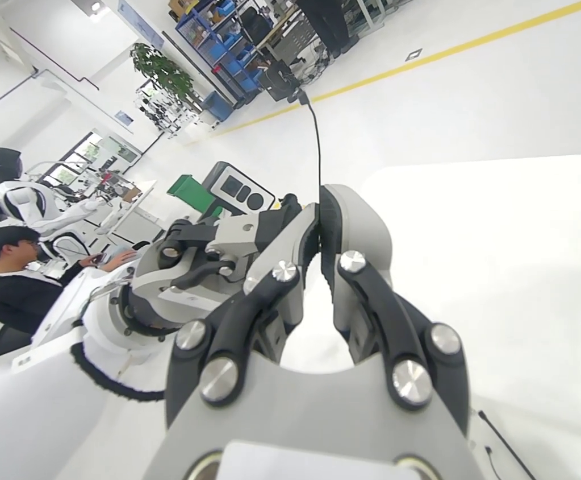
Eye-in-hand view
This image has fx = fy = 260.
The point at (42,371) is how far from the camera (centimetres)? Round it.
19 centimetres.
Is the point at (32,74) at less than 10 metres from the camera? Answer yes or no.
Yes.
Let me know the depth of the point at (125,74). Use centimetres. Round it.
546 centimetres.
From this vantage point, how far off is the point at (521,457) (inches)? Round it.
8 inches.
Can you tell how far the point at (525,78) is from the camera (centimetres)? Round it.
114 centimetres.
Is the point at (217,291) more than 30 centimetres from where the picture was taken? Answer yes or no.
No.
